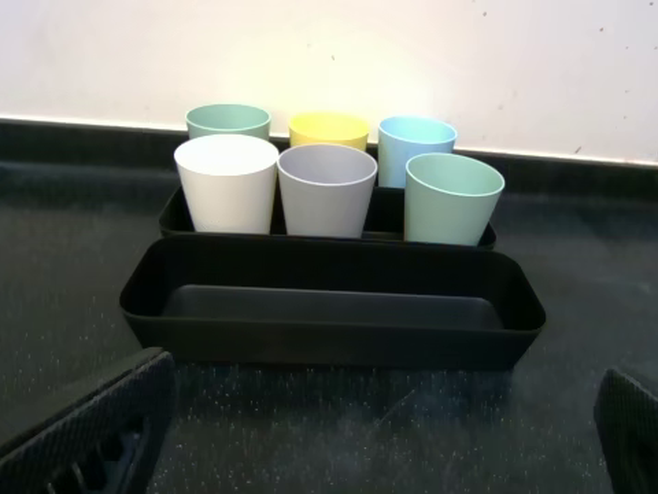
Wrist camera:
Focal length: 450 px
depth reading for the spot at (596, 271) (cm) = 39.7
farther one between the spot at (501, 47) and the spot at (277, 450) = spot at (501, 47)
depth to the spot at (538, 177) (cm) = 50.3
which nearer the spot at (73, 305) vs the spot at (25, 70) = spot at (73, 305)
